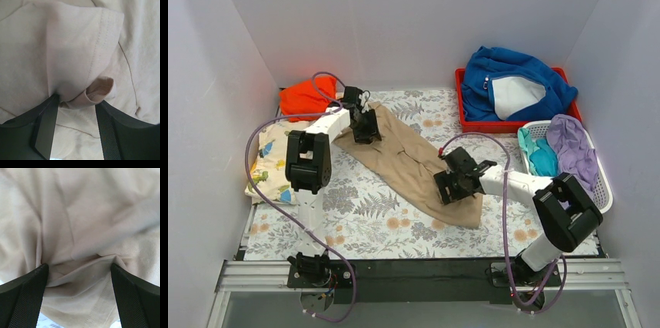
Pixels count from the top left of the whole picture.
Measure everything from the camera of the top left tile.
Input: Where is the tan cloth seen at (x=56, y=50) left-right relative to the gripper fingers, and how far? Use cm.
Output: Left by 1.8 centimetres
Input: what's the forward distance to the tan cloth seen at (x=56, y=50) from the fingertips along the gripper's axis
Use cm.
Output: Around 1.6 centimetres
